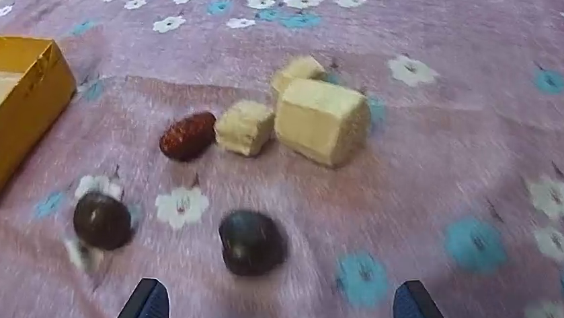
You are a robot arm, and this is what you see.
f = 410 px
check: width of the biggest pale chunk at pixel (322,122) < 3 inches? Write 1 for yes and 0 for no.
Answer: 1
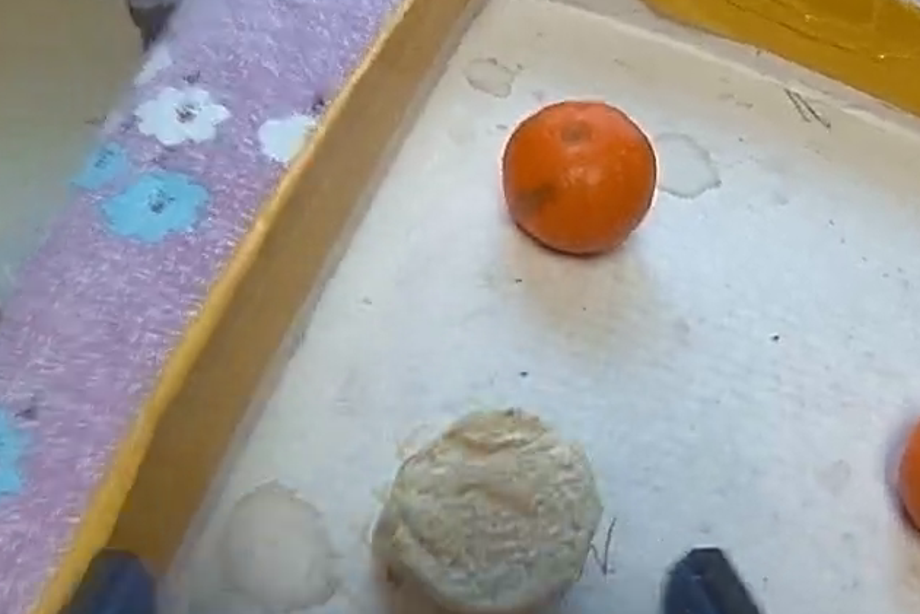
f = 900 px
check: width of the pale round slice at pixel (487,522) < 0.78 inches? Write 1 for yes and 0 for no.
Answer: 0
